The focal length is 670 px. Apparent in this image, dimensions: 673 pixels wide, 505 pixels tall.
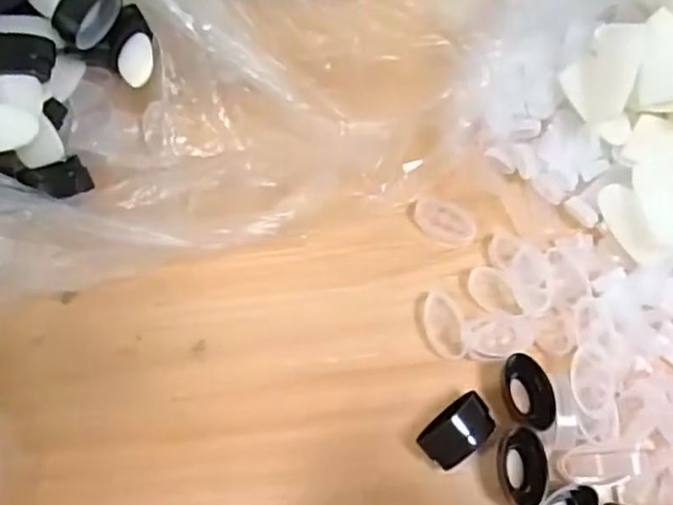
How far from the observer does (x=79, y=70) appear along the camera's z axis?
35.6cm

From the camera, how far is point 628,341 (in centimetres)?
30.7

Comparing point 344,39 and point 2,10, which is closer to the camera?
point 344,39

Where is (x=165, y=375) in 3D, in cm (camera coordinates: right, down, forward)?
(-8.0, 5.8, 31.8)

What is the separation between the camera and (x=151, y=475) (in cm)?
30.5

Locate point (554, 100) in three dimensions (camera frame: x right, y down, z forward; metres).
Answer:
(0.112, -0.079, 0.345)

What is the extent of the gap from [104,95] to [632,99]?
261 mm

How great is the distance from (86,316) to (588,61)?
10.83 inches

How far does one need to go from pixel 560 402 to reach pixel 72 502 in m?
0.219

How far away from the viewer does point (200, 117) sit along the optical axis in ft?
1.092

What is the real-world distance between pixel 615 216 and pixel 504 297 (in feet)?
0.216

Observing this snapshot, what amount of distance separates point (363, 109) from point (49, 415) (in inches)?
7.86

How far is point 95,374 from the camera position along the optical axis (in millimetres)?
316

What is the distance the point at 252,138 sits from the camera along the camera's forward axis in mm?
340

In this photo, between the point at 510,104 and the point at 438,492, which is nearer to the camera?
the point at 438,492

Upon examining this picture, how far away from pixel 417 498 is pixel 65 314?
0.610ft

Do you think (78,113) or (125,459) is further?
(78,113)

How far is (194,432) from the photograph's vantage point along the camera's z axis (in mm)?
310

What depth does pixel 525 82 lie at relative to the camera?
0.348 m

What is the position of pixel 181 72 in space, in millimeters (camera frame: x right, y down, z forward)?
(-74, -86, 326)

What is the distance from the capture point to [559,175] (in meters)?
0.334
